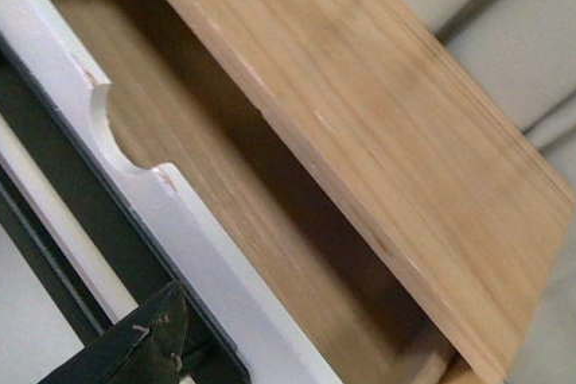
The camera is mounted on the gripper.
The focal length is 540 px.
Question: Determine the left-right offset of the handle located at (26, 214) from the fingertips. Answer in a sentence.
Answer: Measured left/right from the fingertips, the handle located at (26, 214) sits 0.127 meters left.

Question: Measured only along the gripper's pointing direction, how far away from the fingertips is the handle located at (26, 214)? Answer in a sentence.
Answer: Projected onto the approach axis, the distance from the fingertips to the handle located at (26, 214) comes to 0.084 meters.

